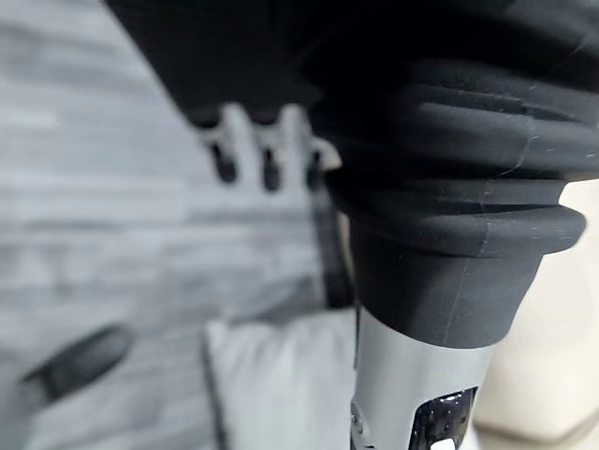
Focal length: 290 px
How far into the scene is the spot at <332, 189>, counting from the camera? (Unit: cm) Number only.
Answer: 8.7
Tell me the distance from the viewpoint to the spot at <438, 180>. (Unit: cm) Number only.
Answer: 6.9
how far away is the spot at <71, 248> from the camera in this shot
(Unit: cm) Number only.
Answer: 50.0
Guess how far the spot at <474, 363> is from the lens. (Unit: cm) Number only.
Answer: 8.6
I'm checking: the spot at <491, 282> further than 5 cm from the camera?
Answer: Yes.
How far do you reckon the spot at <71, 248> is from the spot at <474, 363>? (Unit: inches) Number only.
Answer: 24.1
